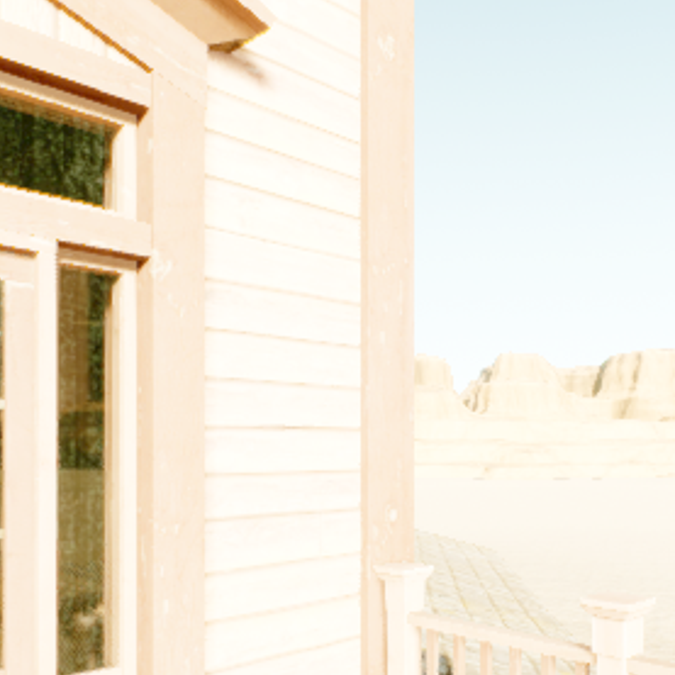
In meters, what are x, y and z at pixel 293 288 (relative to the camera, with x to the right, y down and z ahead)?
(-0.14, -0.15, 2.91)

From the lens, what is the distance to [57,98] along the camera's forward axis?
2.49 meters

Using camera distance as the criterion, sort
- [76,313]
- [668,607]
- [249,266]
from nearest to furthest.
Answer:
[249,266], [76,313], [668,607]

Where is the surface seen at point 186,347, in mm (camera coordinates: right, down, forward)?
(-463, 52, 2550)

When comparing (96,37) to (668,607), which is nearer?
(96,37)

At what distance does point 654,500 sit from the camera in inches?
2506

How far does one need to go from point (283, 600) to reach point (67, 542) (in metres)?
9.69

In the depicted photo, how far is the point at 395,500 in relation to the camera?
10.1 feet

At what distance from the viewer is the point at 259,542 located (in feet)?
8.82

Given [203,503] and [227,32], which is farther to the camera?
[227,32]

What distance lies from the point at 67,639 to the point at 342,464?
32.9ft

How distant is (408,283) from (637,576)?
2781cm

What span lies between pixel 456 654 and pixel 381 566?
1.48 feet

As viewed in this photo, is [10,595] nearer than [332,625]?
Yes

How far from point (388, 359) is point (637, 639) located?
1.43 metres

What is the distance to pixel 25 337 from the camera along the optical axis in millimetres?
2292

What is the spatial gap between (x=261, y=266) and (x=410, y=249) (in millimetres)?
738

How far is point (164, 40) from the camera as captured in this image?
263 cm

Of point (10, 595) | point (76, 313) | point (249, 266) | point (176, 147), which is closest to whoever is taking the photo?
point (10, 595)

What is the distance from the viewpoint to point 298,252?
294 cm

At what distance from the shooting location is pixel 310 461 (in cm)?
287

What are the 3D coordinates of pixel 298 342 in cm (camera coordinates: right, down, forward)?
(-13, 4, 290)

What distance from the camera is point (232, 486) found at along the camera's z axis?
2.65m
